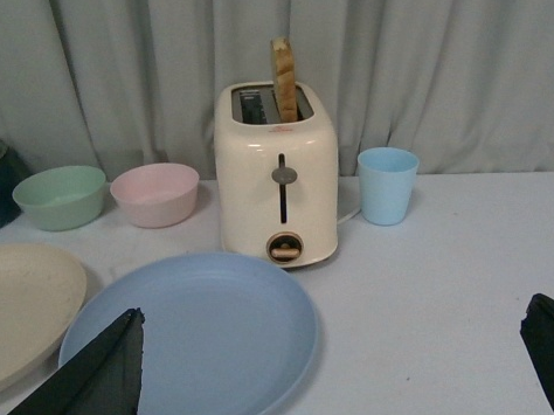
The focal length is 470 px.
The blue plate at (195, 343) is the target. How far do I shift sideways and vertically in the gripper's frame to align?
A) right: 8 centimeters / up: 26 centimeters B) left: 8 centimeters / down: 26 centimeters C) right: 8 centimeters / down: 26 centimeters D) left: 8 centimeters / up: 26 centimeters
B)
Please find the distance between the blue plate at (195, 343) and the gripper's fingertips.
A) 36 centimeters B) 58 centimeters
A)
